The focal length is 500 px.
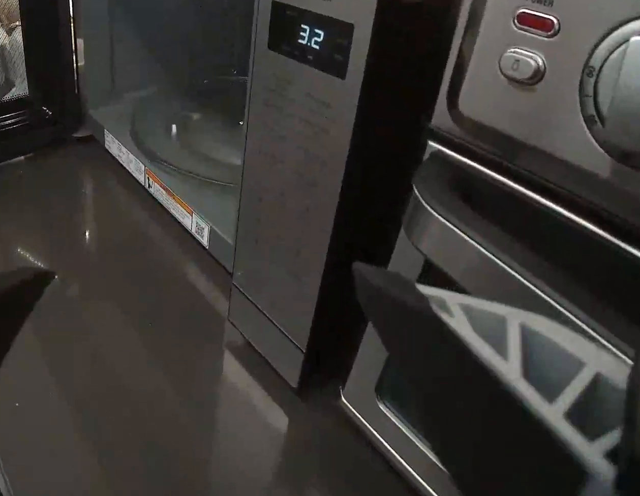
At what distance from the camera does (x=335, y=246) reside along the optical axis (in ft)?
1.01

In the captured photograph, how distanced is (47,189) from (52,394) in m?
0.29

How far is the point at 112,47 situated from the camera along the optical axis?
1.965ft

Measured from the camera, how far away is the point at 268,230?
0.34m

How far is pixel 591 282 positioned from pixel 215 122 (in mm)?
526

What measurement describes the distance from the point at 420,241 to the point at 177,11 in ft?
1.97

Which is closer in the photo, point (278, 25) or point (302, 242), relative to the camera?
point (278, 25)

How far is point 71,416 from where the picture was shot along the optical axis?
13.31 inches

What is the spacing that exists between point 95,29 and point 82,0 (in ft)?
0.14

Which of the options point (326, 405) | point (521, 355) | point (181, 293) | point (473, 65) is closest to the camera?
point (521, 355)

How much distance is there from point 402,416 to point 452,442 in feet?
0.77

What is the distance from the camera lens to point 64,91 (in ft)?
1.92

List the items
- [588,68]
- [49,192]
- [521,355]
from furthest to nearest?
1. [49,192]
2. [588,68]
3. [521,355]

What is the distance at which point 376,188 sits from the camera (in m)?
0.29

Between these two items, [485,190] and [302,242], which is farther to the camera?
[302,242]

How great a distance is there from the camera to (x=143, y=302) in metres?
0.44

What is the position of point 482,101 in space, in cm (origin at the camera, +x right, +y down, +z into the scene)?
(6.8, -5.8, 20.8)

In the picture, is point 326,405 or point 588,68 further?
point 326,405

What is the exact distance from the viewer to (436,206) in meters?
0.20

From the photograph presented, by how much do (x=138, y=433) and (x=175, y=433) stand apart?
25 millimetres

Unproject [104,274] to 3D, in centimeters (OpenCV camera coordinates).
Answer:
(-20.1, 3.1, 45.5)

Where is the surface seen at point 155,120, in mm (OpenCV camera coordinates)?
(-209, -163, 611)

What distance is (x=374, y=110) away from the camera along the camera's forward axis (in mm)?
258
